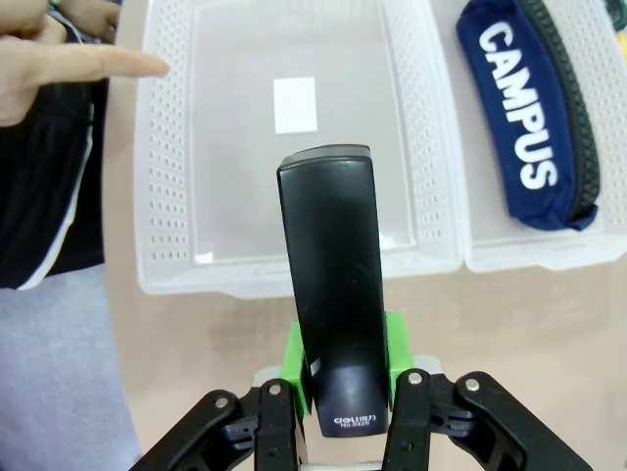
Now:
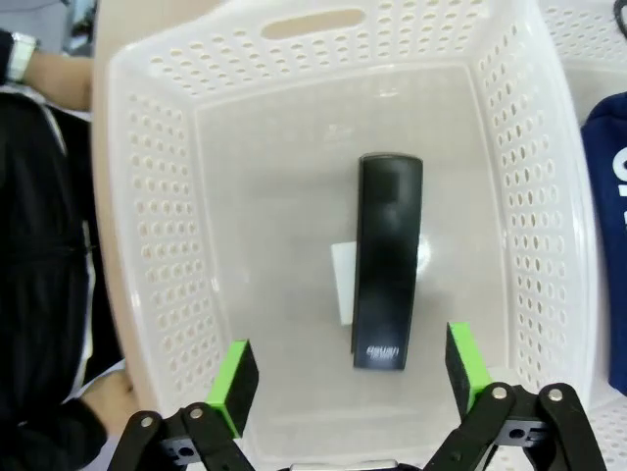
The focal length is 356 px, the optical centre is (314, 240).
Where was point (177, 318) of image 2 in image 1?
[166, 109]
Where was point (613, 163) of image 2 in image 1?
[480, 41]
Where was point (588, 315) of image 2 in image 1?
[444, 86]
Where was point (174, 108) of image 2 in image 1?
[185, 3]
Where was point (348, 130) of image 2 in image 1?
[293, 21]
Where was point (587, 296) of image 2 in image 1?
[441, 75]
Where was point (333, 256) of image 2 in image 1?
[277, 91]
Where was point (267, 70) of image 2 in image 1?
out of view
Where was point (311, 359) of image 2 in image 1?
[255, 164]
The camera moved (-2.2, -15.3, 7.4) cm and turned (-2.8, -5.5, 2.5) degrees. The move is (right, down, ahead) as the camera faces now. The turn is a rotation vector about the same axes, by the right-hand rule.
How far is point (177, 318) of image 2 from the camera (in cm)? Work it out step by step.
Match in image 1: (166, 109)
Lens distortion: too large to triangulate
Depth by eye ≈ 18.1 cm
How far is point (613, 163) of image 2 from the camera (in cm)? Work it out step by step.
Match in image 1: (480, 41)
Lens distortion: too large to triangulate
Depth by eye ≈ 16.3 cm
